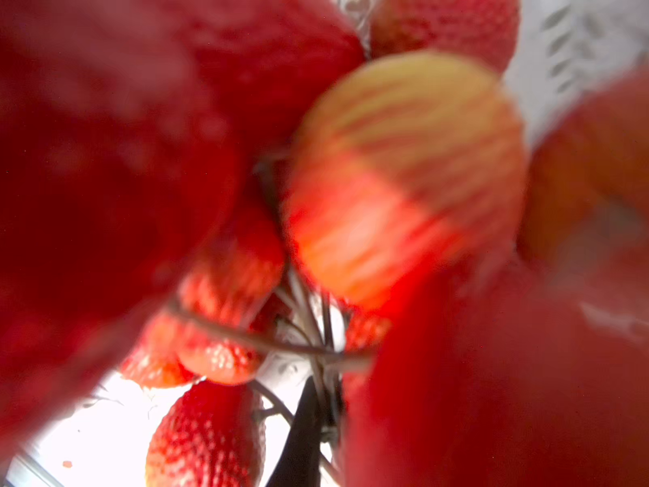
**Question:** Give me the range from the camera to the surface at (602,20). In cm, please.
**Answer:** 7.6 cm

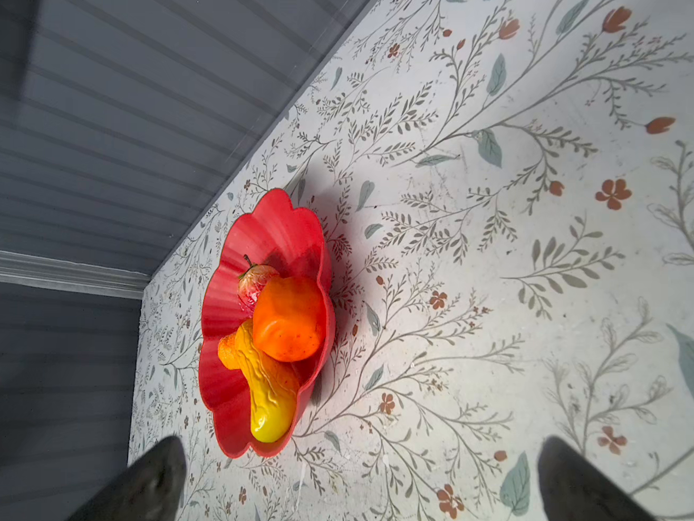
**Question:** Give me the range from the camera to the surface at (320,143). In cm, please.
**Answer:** 42.8 cm

